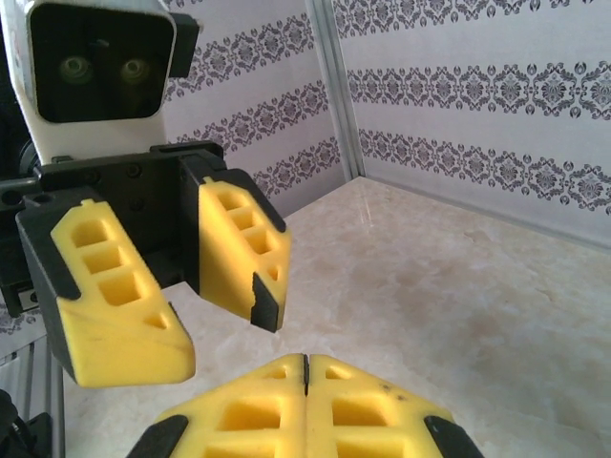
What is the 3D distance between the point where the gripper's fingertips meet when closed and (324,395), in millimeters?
23

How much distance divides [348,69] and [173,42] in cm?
74.7

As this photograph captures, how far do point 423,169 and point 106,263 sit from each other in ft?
2.417

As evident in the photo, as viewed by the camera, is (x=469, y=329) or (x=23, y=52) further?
(x=469, y=329)

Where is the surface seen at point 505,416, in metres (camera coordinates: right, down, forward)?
(0.197, 0.181, 0.366)

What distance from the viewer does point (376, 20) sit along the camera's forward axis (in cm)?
68.7

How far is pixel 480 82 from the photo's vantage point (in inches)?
22.78

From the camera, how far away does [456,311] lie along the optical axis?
0.491 m

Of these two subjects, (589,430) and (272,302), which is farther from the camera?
(589,430)

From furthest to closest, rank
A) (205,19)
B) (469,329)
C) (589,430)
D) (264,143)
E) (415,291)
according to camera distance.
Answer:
(264,143) > (205,19) > (415,291) > (469,329) > (589,430)

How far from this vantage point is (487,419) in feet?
1.210

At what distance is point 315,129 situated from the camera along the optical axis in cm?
86.7

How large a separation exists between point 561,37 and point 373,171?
0.487 m

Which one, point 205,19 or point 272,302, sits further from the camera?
point 205,19

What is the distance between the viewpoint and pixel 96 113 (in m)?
0.141

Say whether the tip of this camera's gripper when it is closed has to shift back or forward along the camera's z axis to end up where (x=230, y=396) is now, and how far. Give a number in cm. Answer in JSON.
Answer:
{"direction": "back", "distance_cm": 2.2}

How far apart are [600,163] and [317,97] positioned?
21.59 inches

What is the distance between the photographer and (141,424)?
0.470m

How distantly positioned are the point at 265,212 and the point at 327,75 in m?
0.754

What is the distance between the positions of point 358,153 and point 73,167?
2.723 feet

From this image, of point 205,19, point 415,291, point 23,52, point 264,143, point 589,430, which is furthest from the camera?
point 264,143

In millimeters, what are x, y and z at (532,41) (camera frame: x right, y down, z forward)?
(300, -254, 493)

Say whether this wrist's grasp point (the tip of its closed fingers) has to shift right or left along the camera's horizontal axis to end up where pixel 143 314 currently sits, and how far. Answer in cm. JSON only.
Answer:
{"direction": "left", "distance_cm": 4.7}

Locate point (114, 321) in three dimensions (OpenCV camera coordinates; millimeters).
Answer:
(-52, 24, 102)

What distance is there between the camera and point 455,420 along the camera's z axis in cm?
37.6

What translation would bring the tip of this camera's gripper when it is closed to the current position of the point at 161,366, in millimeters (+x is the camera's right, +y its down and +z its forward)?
(-42, 3, 14)

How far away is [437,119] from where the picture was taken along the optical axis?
68.1 centimetres
